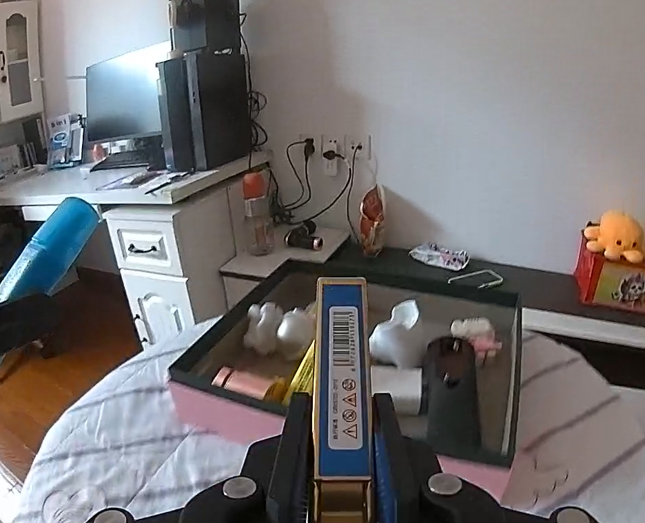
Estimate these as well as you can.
**Question:** The surface at (165, 420) and the surface at (118, 5): which one is nearer to the camera?
**Answer:** The surface at (165, 420), I think.

**Question:** Tell me by how much the surface at (350, 63) is farther from the camera than the surface at (144, 449). No need to be exact.
**Answer:** Looks like 96 cm.

**Question:** what is the distance from camera to the surface at (49, 7) minus the distance to the surface at (598, 349)
No need to be exact.
**Answer:** Something like 66 cm.

**Question:** Can you tell how far the surface at (644, 504) is from the camera? No need to be exact.
**Answer:** Depth: 22 cm.

